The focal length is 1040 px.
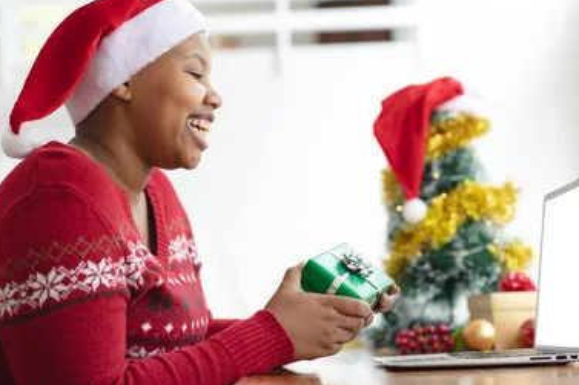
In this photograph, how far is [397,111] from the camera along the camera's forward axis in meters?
2.46

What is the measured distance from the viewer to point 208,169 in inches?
215

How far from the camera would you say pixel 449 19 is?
5.60 metres

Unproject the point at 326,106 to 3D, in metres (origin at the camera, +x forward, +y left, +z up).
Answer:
(5.47, -0.19, 0.45)

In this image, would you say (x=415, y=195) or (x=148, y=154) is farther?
(x=415, y=195)

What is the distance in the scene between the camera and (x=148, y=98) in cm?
133

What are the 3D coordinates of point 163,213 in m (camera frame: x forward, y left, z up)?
(1.39, 0.17, -0.03)

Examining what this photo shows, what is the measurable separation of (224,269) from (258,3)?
5.04m

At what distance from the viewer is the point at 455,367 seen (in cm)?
118

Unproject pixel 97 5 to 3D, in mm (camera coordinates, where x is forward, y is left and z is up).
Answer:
(1327, 244, 239)

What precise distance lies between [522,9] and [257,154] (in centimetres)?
162

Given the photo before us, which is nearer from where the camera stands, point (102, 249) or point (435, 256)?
point (102, 249)

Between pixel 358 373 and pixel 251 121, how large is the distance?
4334mm

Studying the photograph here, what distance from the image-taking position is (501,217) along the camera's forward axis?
2283 mm

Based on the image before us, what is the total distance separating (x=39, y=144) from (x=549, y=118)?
444 centimetres

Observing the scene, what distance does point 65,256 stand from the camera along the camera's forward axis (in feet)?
3.22

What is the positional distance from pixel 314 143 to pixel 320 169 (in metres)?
0.14

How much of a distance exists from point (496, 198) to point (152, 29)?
1158 millimetres

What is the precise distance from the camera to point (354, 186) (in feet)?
17.9

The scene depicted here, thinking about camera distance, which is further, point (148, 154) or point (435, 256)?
point (435, 256)

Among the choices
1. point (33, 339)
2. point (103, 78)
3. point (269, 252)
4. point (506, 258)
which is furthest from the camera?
point (269, 252)

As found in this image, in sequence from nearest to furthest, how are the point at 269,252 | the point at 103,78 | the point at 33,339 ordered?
1. the point at 33,339
2. the point at 103,78
3. the point at 269,252

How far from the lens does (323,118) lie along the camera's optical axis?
17.9 ft
